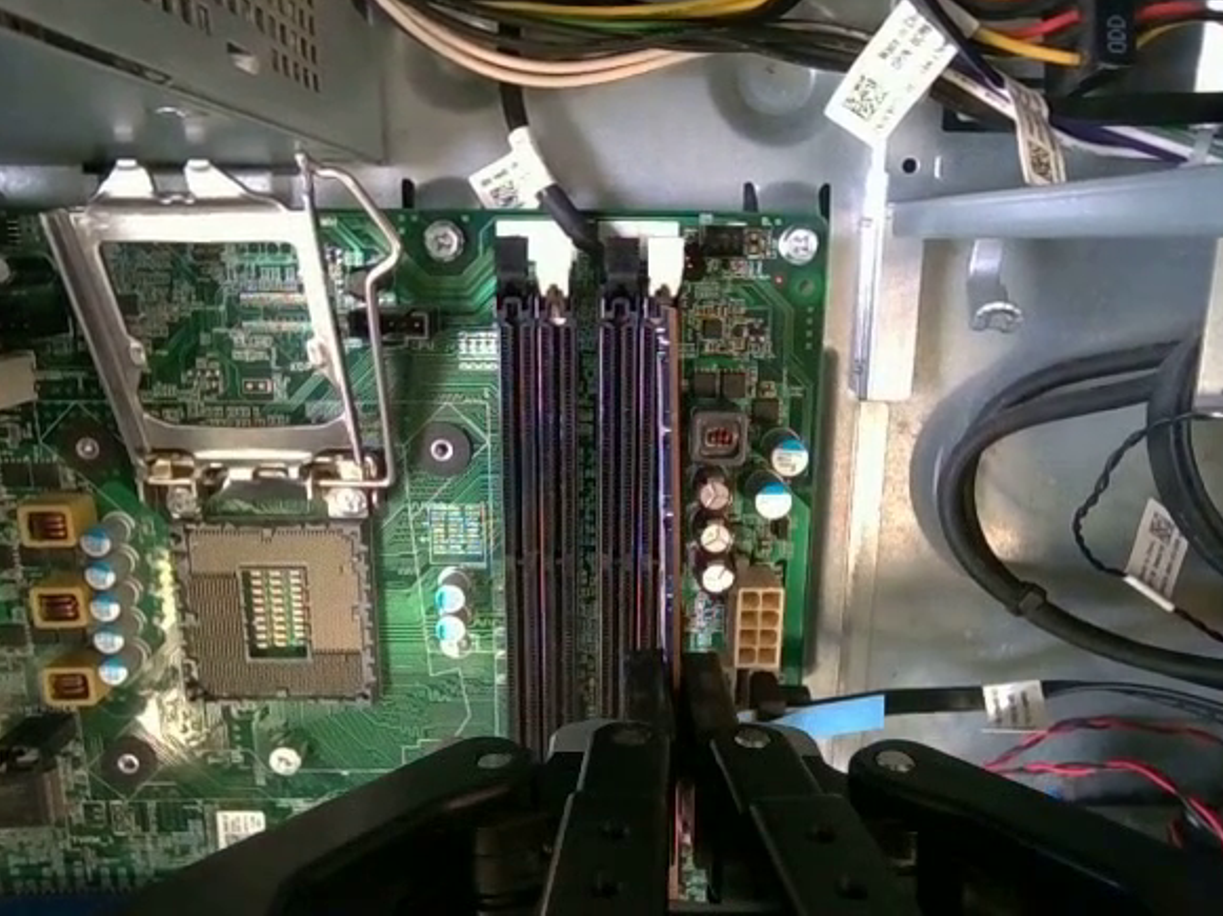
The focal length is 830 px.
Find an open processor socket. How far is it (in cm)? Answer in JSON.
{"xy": [259, 603], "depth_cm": 18.3}
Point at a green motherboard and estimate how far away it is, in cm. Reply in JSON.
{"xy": [449, 516], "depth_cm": 18.1}
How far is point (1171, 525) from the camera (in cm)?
19.6
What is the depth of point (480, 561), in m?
0.18
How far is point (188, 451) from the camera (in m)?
0.17
